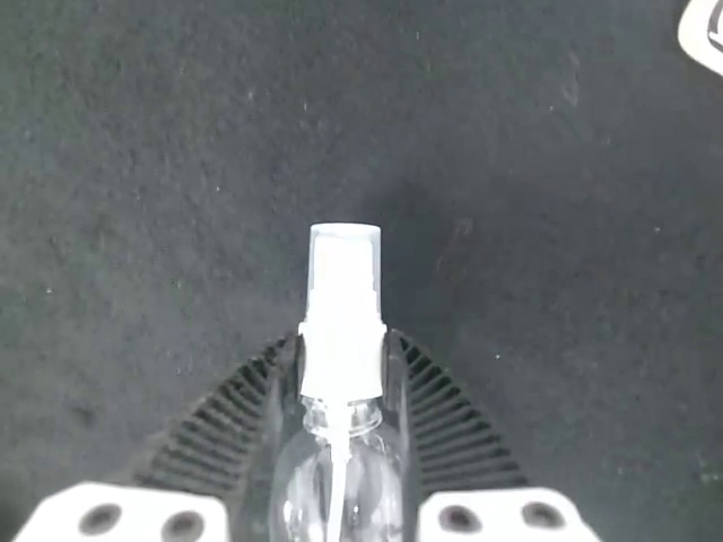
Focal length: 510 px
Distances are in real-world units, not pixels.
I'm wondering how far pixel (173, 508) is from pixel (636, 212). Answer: Close to 5.2 in.
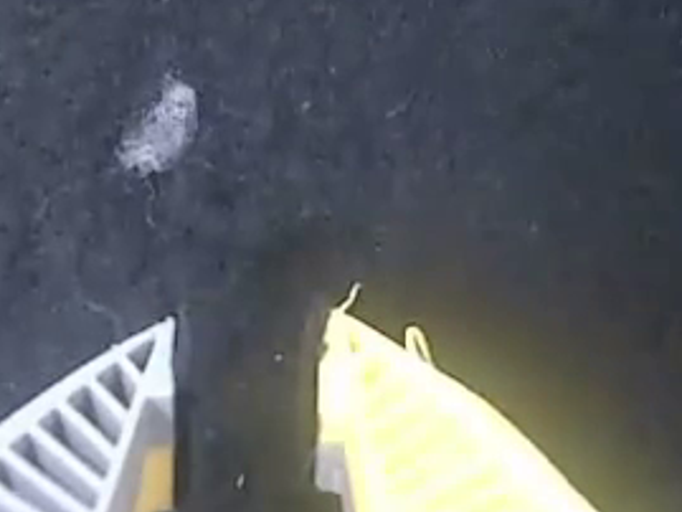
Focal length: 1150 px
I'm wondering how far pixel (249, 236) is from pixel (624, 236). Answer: Close to 1.9 in.
